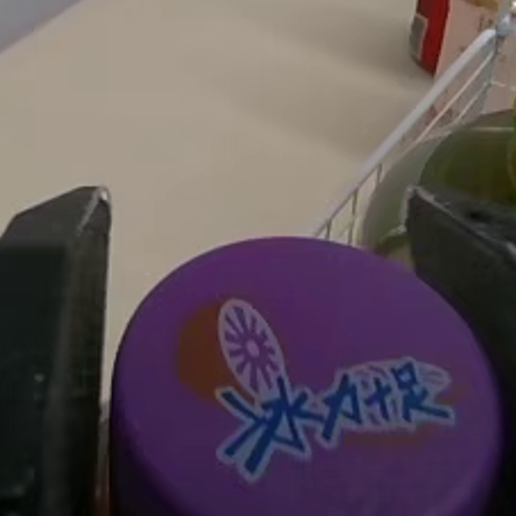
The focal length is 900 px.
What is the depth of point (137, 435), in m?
0.066
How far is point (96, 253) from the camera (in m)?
0.084
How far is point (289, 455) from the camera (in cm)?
6.4
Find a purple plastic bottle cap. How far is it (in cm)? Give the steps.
Position in the image: (303, 417)
Edges: (112, 447), (498, 447)
Apparent size = 498 - 112 = 386 px
True size: about 2.9 cm
Depth = focal length * true size / apparent size = 900 * 2.9 / 386 = 6.8 cm
